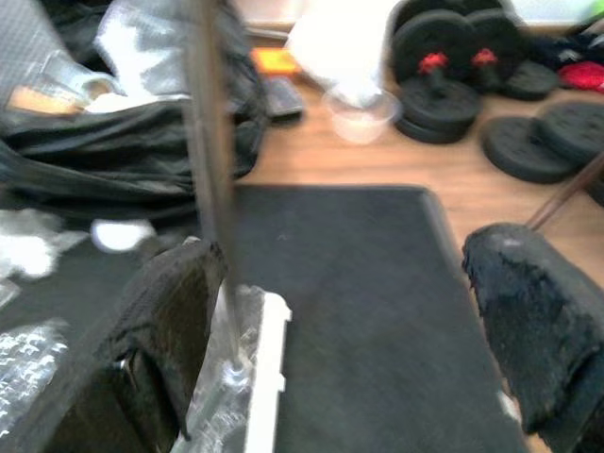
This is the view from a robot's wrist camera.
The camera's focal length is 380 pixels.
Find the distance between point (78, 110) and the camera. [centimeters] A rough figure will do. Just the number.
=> 67
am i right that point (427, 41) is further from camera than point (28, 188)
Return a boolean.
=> True
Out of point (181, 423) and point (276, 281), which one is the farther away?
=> point (276, 281)
